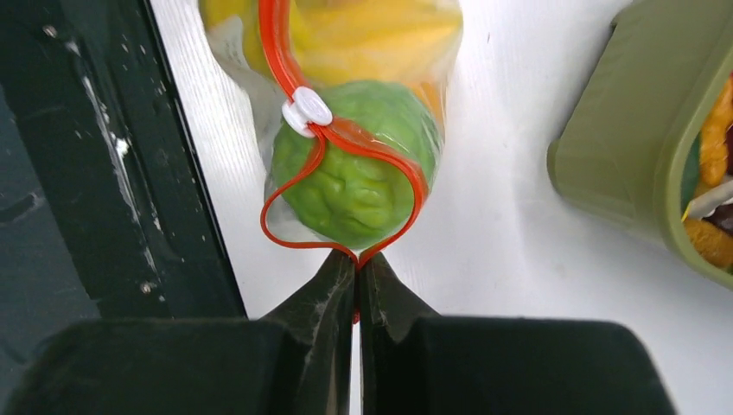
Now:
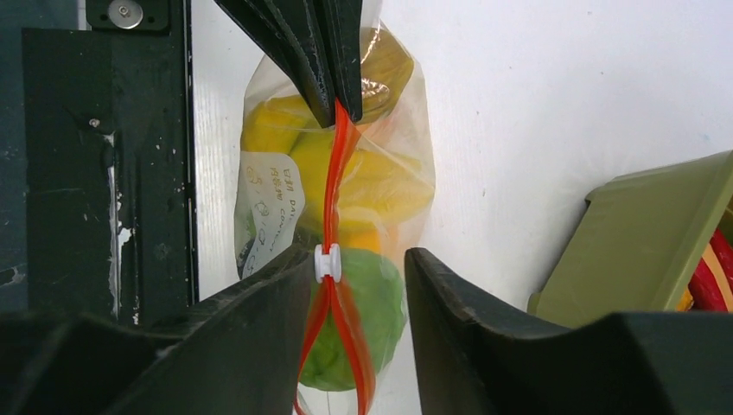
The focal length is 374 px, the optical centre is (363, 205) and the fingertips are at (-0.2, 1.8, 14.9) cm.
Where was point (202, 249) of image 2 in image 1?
[200, 148]
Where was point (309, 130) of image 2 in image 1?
out of view
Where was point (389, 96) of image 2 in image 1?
out of view
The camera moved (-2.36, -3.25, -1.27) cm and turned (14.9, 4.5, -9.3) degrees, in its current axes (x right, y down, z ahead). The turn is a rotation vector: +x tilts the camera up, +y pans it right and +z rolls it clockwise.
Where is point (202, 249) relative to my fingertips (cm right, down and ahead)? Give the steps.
Same point in image 1: (200, 148)
Lens distortion: small
Corrected for the turn = (200, 148) rotated by (-14.9, -4.5, 9.3) degrees = (170, 217)
Parallax in x = 170 - 202 = -32 px
Pixels from centre = 170 - 363 = -193 px
Depth = (focal length * move right - pixels from centre * move ahead) / parallax = (374 * (-2.36) - (-193) * (-1.27)) / (-32) = (-882.64 - 245.11) / (-32) = -1127.75 / (-32) = 35.2 cm
Right of the camera = (x - centre x) * depth / focal length = (202 - 363) * 35.2 / 374 = -15.2 cm
Down from the camera = (y - centre y) * depth / focal length = (249 - 205) * 35.2 / 374 = 4.1 cm
Offset = (right, down, depth) - fingertips = (-15.2, 4.1, 35.2) - (-0.2, 1.8, 14.9) = (-15.0, 2.3, 20.3) cm
Would the fingertips close on that exact spot? no
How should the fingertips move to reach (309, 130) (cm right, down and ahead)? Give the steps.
Same point in image 1: out of view, so can't triangulate
Depth by eye ~ 16.1 cm
Right of the camera = (x - centre x) * depth / focal length = (309 - 363) * 16.1 / 374 = -2.3 cm
Down from the camera = (y - centre y) * depth / focal length = (130 - 205) * 16.1 / 374 = -3.2 cm
Offset = (right, down, depth) - fingertips = (-2.3, -3.2, 16.1) - (-0.2, 1.8, 14.9) = (-2.1, -5.0, 1.2) cm
Would the fingertips close on that exact spot? no
